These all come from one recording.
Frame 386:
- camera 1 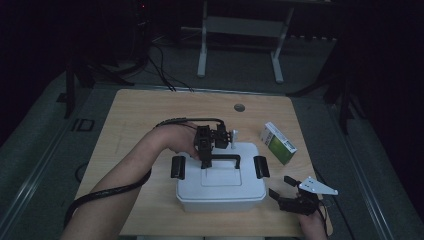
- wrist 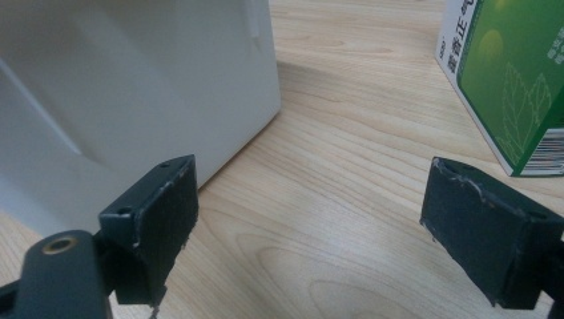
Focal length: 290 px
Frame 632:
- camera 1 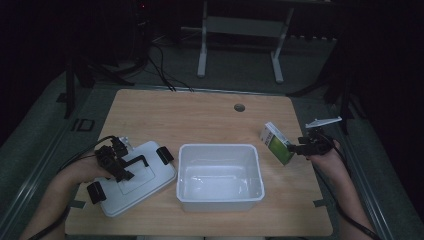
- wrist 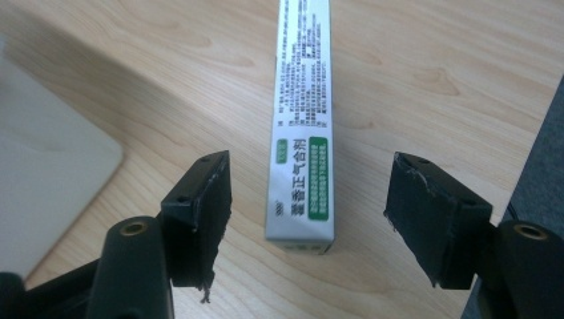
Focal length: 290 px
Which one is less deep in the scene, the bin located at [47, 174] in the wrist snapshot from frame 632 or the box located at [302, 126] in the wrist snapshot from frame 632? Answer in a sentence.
The box is closer to the camera.

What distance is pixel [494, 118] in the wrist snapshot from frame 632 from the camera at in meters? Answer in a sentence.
That's 0.224 metres.

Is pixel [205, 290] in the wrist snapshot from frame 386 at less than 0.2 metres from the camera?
Yes

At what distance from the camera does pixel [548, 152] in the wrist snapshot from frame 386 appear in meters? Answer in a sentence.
Pixel [548, 152] in the wrist snapshot from frame 386 sits about 0.137 metres away.

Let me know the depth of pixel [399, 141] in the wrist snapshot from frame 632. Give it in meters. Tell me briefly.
0.223 metres, roughly.

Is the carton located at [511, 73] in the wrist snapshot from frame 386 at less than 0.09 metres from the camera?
No

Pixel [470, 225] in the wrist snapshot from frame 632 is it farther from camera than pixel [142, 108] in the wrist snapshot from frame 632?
No

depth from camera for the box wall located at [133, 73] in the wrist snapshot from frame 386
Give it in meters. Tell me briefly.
Close to 0.114 metres.

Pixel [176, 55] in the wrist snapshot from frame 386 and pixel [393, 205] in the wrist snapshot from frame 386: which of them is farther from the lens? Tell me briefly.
Looks like pixel [393, 205] in the wrist snapshot from frame 386.

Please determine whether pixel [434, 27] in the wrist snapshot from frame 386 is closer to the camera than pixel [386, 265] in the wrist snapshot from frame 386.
No

